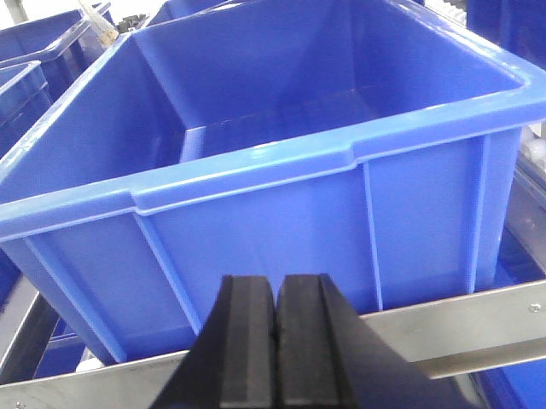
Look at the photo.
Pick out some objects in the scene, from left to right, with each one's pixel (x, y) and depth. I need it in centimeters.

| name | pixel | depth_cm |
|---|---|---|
| blue plastic bin | [25, 97] | 56.2 |
| blue plastic bin | [65, 44] | 70.9 |
| blue plastic bin | [371, 146] | 23.3 |
| blue plastic bin | [484, 17] | 60.8 |
| blue plastic bin | [523, 25] | 52.9 |

